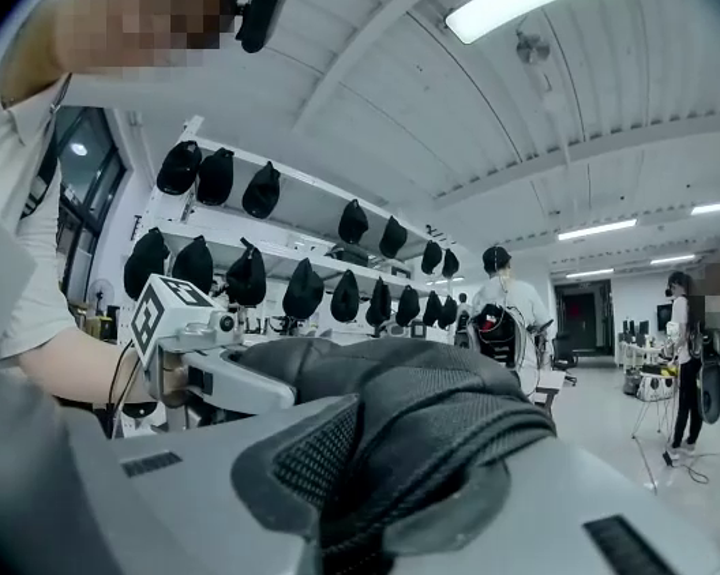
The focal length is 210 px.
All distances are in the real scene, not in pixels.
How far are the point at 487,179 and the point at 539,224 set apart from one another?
5.439ft

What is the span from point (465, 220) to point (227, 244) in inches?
129.24

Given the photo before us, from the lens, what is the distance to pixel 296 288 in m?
0.85

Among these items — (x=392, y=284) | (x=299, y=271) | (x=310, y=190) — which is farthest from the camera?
(x=392, y=284)

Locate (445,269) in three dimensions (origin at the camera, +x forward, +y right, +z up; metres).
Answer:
(1.600, 0.698, 0.156)

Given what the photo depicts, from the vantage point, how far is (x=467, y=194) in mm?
2198

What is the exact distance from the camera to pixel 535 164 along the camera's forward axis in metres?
1.52

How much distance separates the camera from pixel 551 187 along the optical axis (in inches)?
71.88

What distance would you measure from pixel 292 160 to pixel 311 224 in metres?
1.22

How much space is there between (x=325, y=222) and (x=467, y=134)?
1.60 metres

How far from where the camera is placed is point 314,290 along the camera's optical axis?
0.86 m

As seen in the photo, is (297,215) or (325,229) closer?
(297,215)

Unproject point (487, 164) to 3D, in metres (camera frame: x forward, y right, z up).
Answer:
(1.834, 1.371, 1.384)

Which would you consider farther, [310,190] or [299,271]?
[310,190]

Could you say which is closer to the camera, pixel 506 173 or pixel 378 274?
pixel 378 274

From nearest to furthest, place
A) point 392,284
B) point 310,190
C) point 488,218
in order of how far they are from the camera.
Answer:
point 310,190
point 392,284
point 488,218

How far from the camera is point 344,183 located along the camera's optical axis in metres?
2.45

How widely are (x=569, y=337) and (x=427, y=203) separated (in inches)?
172.33

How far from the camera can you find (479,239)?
3.54 meters

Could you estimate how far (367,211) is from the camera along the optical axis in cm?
122.4

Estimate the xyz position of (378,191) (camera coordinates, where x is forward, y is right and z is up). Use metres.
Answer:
(2.575, 0.227, 1.271)

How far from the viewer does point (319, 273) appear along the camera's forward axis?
1116 mm

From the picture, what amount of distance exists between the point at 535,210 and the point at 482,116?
1897mm
